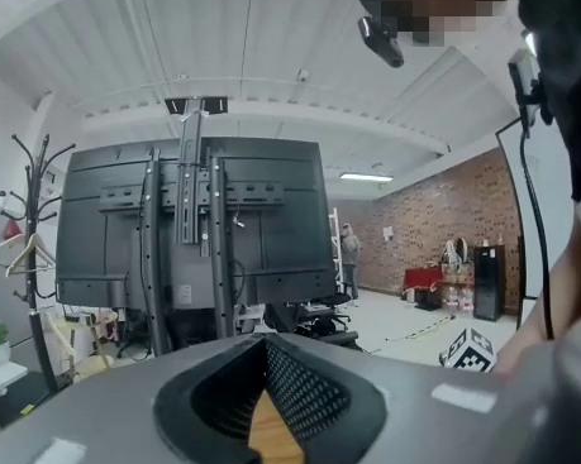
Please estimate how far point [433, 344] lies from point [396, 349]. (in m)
0.483

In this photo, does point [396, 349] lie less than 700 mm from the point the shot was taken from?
No

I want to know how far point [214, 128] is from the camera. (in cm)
217.2

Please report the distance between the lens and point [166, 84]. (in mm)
1374

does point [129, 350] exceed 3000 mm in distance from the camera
No

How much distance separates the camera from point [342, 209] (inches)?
171.0

